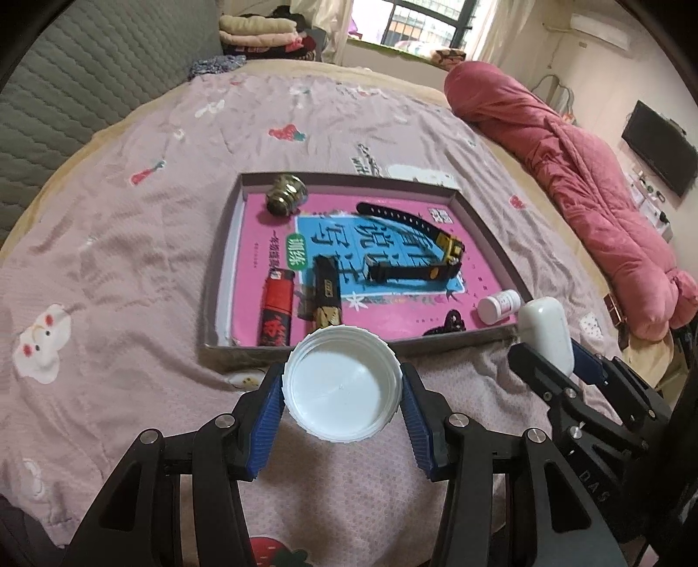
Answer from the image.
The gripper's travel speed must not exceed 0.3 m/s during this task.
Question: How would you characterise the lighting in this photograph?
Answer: Indoor, with daylight from a window

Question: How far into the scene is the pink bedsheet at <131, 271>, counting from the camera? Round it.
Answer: approximately 21 cm

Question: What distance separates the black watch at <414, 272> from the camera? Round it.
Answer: approximately 24 cm

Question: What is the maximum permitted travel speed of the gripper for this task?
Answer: The maximum permitted travel speed is 0.3 m/s.

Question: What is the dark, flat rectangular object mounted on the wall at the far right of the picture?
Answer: It is a flat-screen television.

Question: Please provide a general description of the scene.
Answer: The photograph shows a bedroom in which a shallow tray of small items rests on a bed with a patterned pale cover. A black gripper is positioned in the foreground with a round white object between its jaws. A bundled pink quilt lies along one side of the bed, and a window is visible in the background.

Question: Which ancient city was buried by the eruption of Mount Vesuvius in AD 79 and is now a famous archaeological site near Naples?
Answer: Pompeii

